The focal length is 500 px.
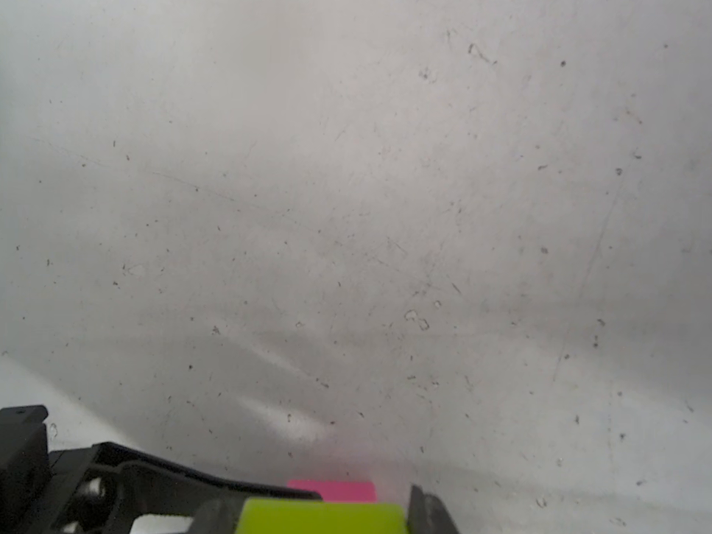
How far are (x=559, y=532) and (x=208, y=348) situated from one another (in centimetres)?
13.8

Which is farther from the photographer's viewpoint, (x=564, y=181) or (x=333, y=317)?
(x=333, y=317)

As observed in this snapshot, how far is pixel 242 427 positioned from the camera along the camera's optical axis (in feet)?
0.653

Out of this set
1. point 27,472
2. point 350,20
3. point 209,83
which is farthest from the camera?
point 209,83

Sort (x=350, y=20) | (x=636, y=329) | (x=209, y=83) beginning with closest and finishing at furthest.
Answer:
(x=636, y=329), (x=350, y=20), (x=209, y=83)

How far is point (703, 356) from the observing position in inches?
5.72

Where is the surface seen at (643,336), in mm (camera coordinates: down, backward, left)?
(18, -150, -81)

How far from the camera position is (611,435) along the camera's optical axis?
0.506 feet

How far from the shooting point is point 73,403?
23.3cm

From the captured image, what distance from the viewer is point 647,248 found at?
0.486ft

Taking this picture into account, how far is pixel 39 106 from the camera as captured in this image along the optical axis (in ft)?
0.764

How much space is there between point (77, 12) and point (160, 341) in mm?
150

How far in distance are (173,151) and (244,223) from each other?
46mm

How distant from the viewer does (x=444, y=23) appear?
16.4 centimetres

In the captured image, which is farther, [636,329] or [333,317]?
[333,317]

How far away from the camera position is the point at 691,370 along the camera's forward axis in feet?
0.480

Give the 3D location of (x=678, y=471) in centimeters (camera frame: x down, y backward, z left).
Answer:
(5.3, -14.9, -9.0)

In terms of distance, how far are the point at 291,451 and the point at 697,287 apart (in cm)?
14.2

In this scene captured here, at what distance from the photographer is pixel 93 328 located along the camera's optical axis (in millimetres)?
226

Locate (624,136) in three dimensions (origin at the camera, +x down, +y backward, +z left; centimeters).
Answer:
(-3.5, -14.8, -7.7)

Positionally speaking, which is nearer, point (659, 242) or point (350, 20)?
point (659, 242)

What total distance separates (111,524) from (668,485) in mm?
157

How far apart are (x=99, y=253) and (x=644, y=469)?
22.3cm
